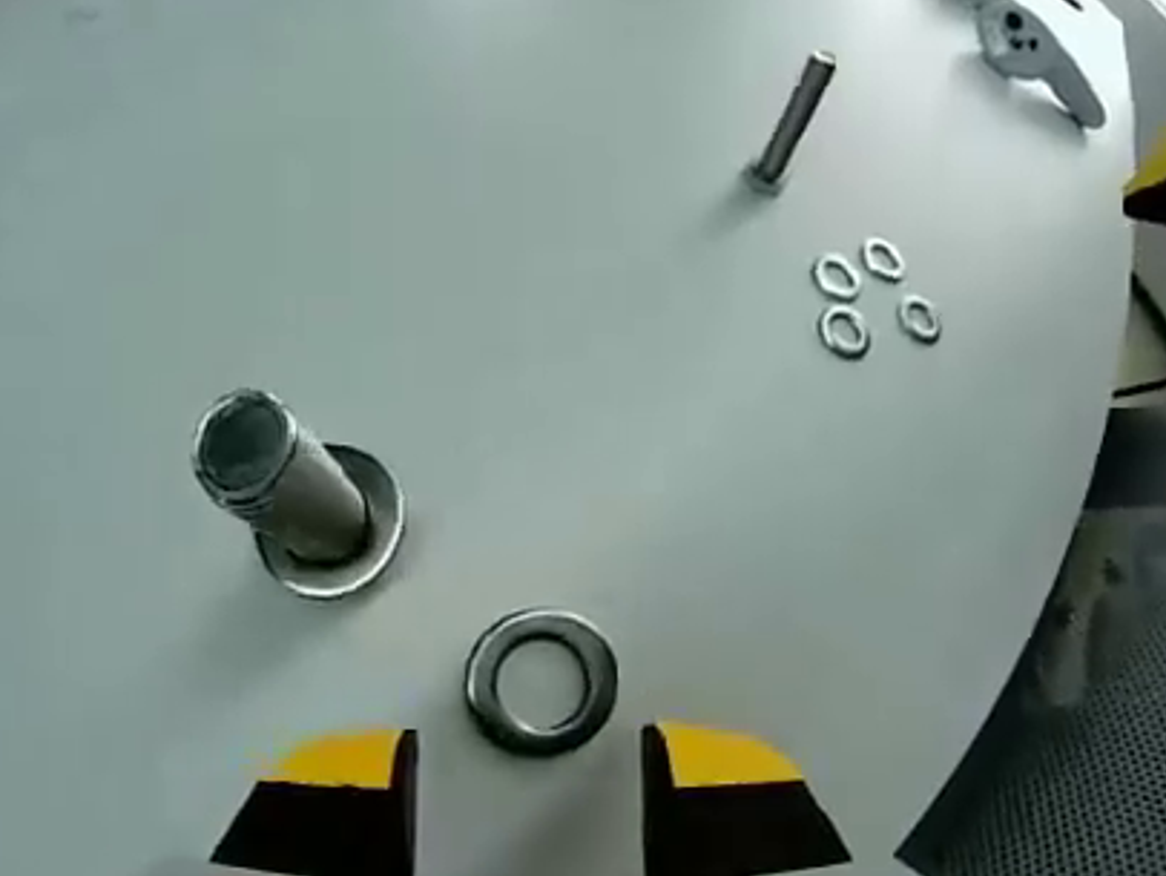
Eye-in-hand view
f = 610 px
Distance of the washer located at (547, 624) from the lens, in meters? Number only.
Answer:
0.144
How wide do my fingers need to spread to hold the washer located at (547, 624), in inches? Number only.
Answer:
1.4
